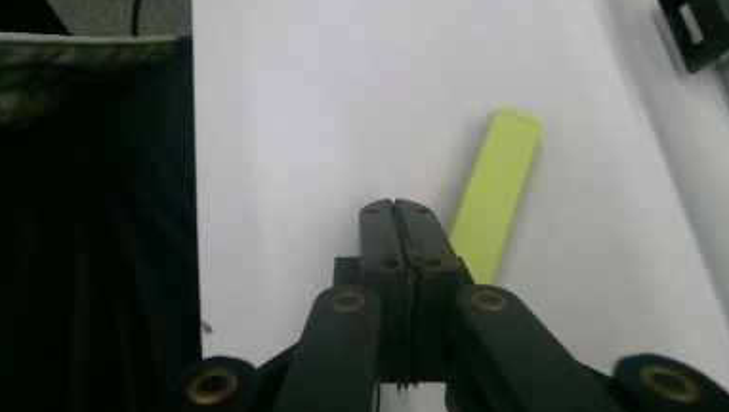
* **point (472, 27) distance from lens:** 13.1 centimeters.
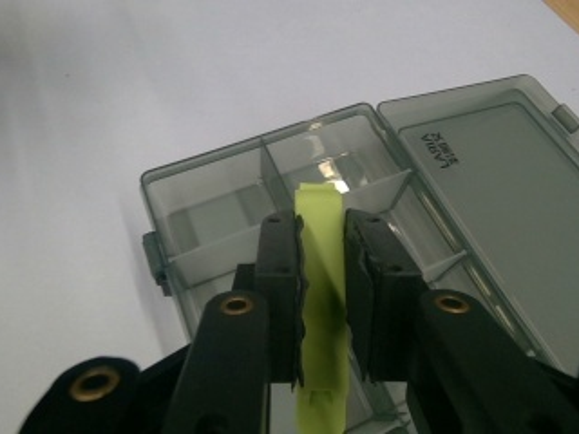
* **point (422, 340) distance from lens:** 6.5 centimeters.
